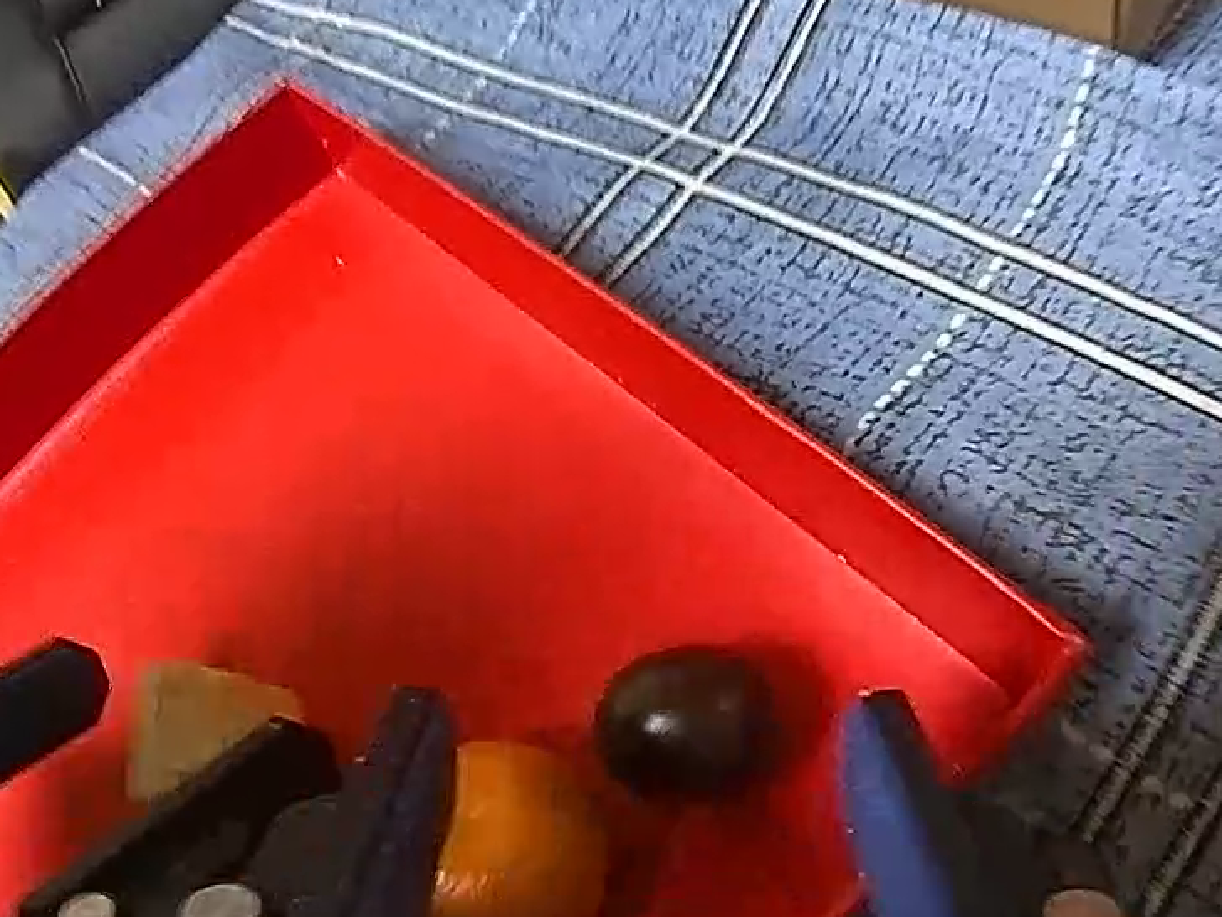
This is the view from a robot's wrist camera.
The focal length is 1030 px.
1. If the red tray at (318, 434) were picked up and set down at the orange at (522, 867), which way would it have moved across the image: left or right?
right
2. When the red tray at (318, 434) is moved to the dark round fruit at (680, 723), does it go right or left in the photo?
right
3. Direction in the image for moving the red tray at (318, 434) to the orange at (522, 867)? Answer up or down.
down
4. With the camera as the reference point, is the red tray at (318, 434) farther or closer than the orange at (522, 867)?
farther
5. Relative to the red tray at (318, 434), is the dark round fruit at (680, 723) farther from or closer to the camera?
closer
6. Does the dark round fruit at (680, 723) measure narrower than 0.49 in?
nope
